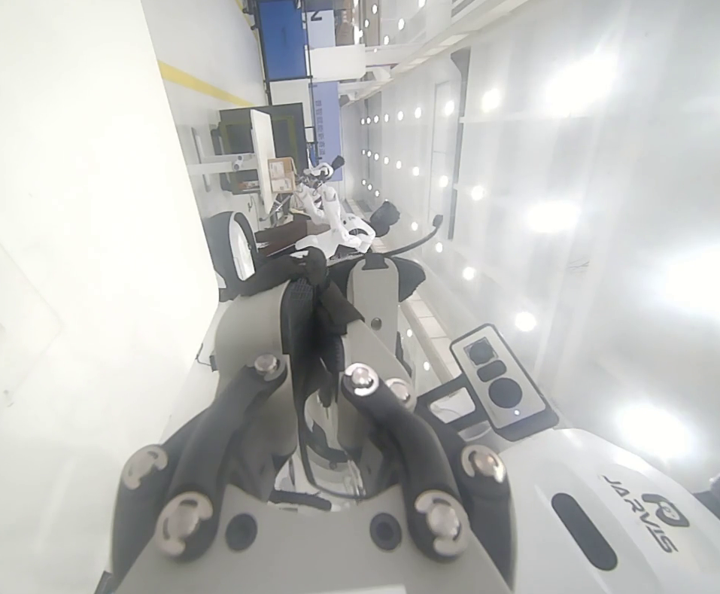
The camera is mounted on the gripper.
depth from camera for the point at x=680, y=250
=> It's 341 centimeters away.
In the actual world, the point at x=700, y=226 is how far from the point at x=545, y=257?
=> The distance is about 144 centimeters.
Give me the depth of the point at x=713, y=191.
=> I'd estimate 317 centimeters.
